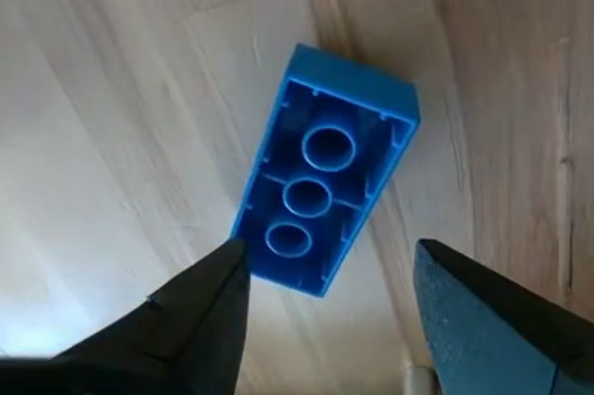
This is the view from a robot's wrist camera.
Q: Please say distance from gripper finger tip until the blue block at [322, 166].
A: 1.0 inches.
